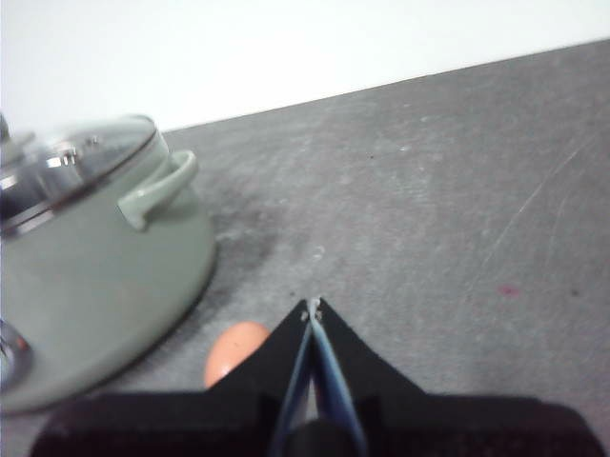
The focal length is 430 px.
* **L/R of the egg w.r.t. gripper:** left
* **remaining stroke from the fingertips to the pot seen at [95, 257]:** 5 in
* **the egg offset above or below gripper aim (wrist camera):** 4 in down
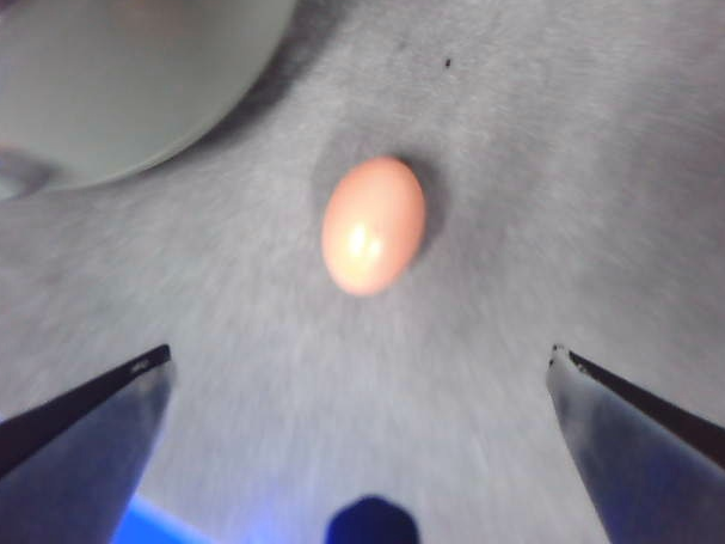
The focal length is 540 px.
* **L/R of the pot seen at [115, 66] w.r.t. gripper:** left
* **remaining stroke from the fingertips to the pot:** 3 in
